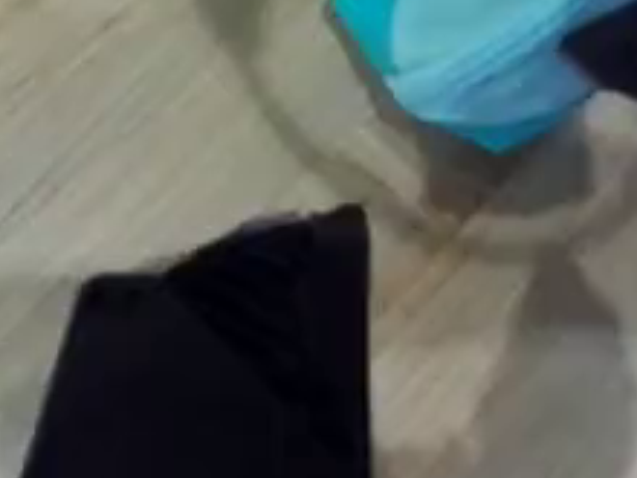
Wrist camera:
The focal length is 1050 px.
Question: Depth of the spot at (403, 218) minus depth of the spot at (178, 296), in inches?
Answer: roughly 7.6 inches

